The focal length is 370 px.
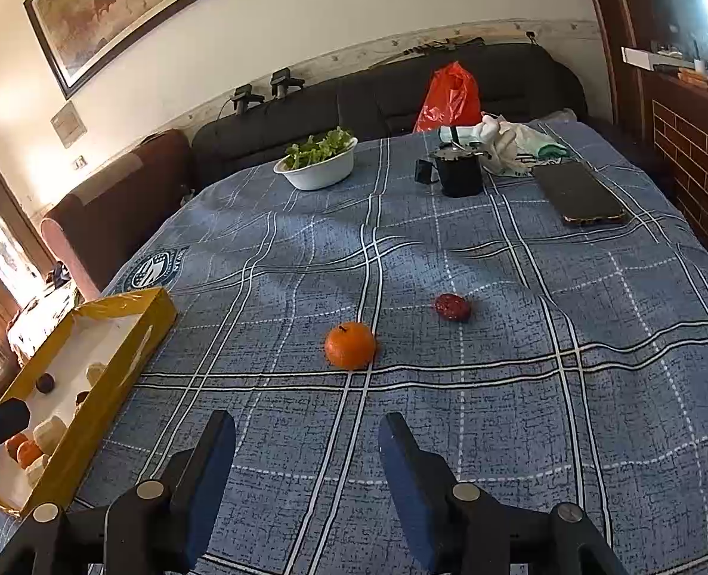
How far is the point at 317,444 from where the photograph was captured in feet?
0.75

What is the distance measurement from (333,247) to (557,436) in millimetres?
307

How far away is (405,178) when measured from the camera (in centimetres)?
54.6

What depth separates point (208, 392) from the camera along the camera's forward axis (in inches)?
11.60

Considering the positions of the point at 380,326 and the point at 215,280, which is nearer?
the point at 380,326

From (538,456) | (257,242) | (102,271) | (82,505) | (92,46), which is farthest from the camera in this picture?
(92,46)

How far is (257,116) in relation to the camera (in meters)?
1.56

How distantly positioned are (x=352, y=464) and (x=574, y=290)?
217 millimetres

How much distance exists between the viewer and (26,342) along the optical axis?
5.779 ft

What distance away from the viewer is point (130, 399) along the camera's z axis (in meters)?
0.31

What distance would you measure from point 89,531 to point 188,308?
0.40 meters

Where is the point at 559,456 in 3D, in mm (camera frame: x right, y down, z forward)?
(119, 89, 167)

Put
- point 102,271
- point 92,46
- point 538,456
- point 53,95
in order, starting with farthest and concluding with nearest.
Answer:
point 53,95 > point 92,46 > point 102,271 > point 538,456

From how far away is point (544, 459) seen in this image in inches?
6.68

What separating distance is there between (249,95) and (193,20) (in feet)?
1.90

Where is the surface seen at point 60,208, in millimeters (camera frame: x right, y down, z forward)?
(-1181, -367, 1127)

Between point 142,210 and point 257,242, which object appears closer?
point 257,242

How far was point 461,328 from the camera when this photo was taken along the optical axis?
0.28m

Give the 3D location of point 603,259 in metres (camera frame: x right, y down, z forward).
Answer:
(0.215, -0.029, 0.260)

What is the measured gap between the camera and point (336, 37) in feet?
4.75

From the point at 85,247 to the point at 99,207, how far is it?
0.639 feet

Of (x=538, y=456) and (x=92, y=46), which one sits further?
(x=92, y=46)

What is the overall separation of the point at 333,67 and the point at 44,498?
184.9 cm
